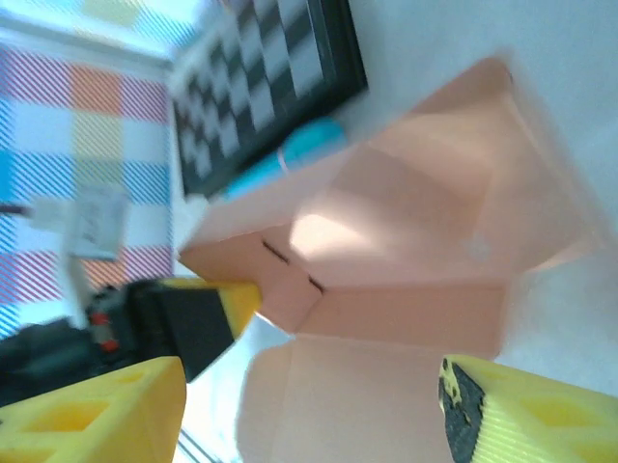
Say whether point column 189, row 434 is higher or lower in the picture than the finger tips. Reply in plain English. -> In the picture, point column 189, row 434 appears lower than the finger tips.
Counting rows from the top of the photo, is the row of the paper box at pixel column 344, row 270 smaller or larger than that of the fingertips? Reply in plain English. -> The row number is smaller for the paper box at pixel column 344, row 270.
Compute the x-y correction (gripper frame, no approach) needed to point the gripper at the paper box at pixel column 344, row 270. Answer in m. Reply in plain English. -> The alignment correction needed for the paper box at pixel column 344, row 270 in the gripper's frame is 0.02 m to the right and 0.05 m down.
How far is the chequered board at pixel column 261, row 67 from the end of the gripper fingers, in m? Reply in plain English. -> Around 0.40 m to the chequered board at pixel column 261, row 67.
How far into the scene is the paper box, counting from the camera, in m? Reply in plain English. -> Estimated at 0.24 m.
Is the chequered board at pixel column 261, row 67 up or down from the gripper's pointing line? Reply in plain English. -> In gripper coordinates, pointing straight at the chequered board at pixel column 261, row 67 requires the gripper to move up.
